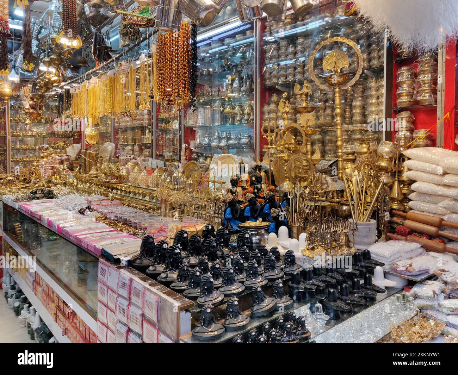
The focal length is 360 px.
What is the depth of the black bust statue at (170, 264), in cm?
147.7
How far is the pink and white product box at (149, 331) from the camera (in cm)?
125.4
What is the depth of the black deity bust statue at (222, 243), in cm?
183.4
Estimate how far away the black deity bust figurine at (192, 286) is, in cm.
130.8
